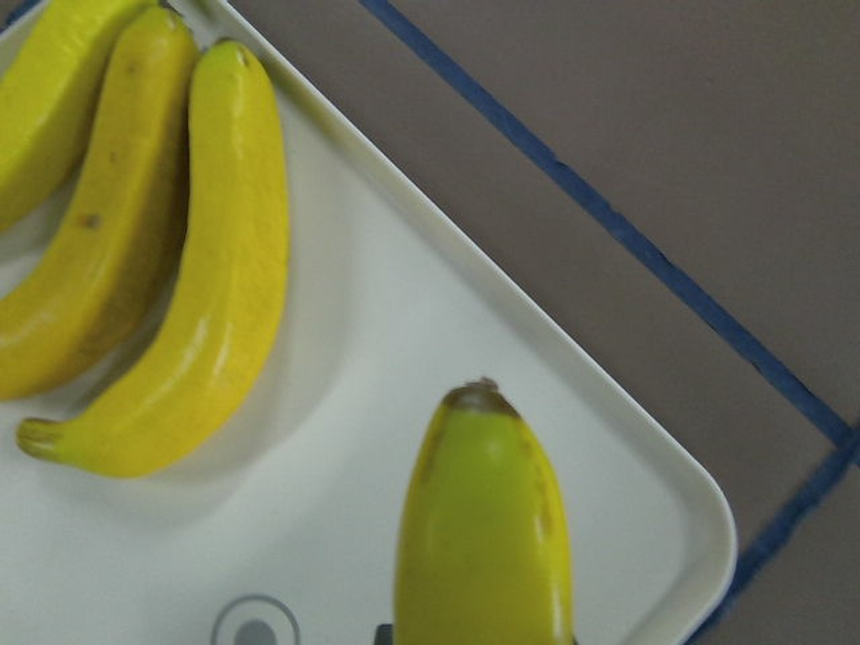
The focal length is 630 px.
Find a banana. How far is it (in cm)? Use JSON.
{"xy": [192, 376], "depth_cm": 23.3}
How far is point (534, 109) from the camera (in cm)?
28.5
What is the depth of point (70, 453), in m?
0.240
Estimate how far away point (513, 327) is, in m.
0.264
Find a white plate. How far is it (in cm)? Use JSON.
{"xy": [282, 511], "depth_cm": 25.4}
